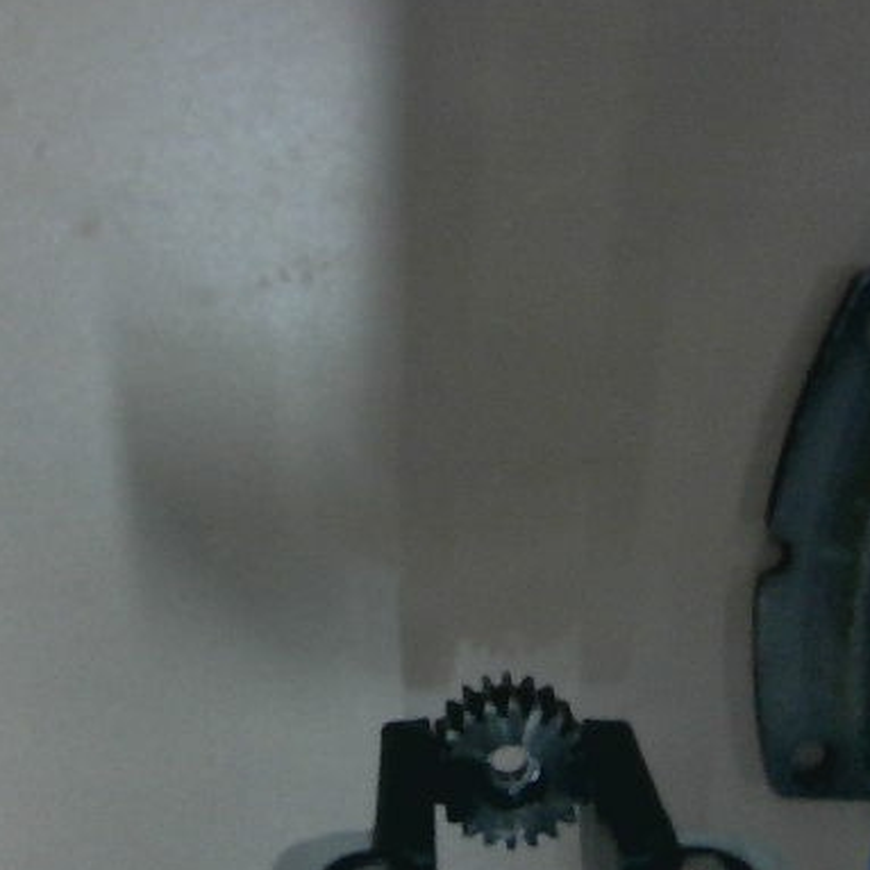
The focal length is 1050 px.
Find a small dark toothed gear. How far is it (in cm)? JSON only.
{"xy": [512, 737], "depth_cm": 15.0}
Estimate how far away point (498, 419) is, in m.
0.159
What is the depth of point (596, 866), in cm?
14.3
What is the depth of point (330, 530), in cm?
16.4
